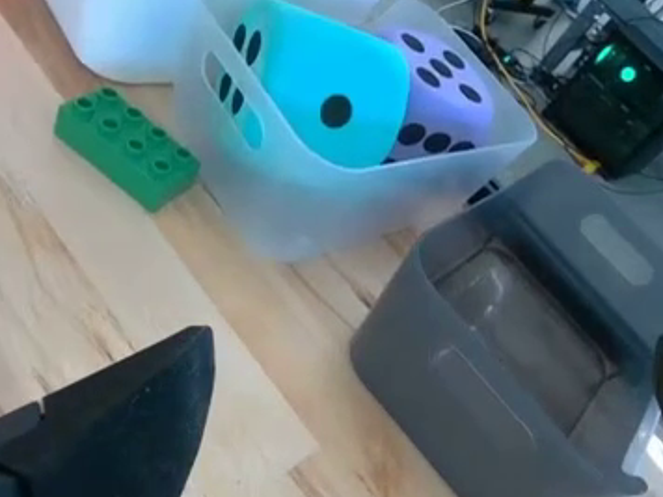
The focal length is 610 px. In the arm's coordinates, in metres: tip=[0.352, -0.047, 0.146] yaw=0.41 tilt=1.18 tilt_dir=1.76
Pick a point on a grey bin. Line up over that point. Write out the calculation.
Grey bin: at (541, 352)
Spot straight below the gripper: below the picture
Offset right in the picture ≈ 0.189 m
Offset up in the picture ≈ 0.159 m
Picture right, in the arm's axes = (cos(yaw), sin(yaw)) = (cos(0.41), sin(0.41)) = (0.917, 0.399)
Picture up, in the arm's axes = (-sin(yaw), cos(yaw)) = (-0.399, 0.917)
Move = offset right * picture right + offset up * picture up = 0.189 * (0.917, 0.399) + 0.159 * (-0.399, 0.917) = (0.110, 0.221) m
Target = tip + move = (0.352, -0.047) + (0.110, 0.221) = (0.462, 0.174) m
Length of the move = sqrt(0.110^2 + 0.221^2) = 0.247 m
Already lined up (within 0.02 m)? 0.247 >= 0.02, so no
